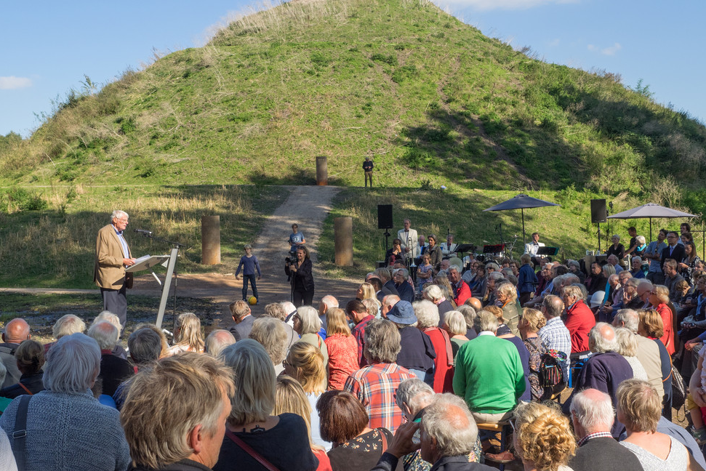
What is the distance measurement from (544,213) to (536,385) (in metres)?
22.7

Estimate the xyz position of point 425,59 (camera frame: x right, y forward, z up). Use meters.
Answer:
(4.76, 43.36, 11.54)

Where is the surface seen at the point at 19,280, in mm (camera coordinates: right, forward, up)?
(-9399, 18738, -1260)

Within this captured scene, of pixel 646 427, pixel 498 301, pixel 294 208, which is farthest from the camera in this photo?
pixel 294 208

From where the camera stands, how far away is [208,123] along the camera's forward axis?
37.2 metres

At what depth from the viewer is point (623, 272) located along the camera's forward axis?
9.66 m

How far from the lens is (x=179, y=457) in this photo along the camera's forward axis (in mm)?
1926

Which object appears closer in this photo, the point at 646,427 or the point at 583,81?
the point at 646,427

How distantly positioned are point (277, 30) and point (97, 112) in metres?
14.6

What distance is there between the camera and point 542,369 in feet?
20.1

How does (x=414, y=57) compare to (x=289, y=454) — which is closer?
(x=289, y=454)

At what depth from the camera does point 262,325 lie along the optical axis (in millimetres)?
4968

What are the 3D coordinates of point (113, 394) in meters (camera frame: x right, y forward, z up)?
(-1.62, 4.49, -1.07)

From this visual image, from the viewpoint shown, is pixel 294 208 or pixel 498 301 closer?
pixel 498 301

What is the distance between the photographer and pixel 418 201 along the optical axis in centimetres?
2702

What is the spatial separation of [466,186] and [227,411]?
100 feet

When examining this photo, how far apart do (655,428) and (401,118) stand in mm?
35231

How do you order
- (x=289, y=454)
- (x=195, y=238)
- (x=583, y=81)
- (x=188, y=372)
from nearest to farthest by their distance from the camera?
(x=188, y=372)
(x=289, y=454)
(x=195, y=238)
(x=583, y=81)

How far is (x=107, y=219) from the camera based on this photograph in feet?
78.3

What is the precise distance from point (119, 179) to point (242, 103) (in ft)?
30.9

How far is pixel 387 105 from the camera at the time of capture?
39.0 meters

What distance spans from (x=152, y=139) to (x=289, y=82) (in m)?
9.15

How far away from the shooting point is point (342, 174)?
107 ft
